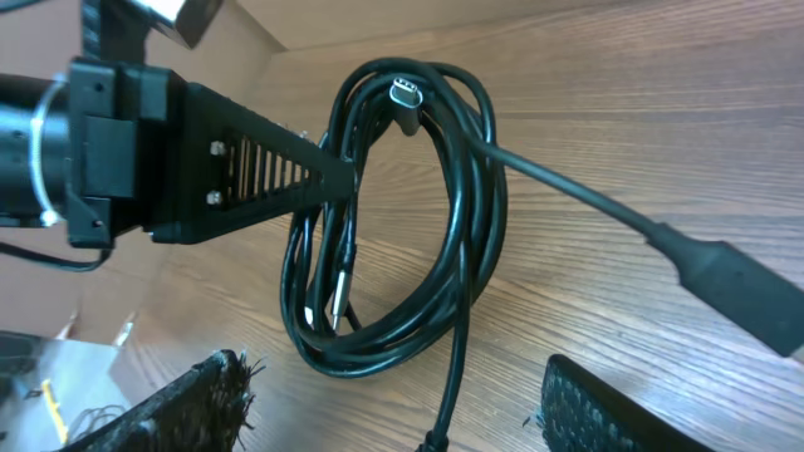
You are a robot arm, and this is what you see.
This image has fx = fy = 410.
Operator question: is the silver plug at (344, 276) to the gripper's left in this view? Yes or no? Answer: Yes.
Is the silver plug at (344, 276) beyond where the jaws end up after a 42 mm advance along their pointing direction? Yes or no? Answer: Yes.
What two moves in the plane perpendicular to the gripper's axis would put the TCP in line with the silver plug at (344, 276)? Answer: 27 mm left, 35 mm down.
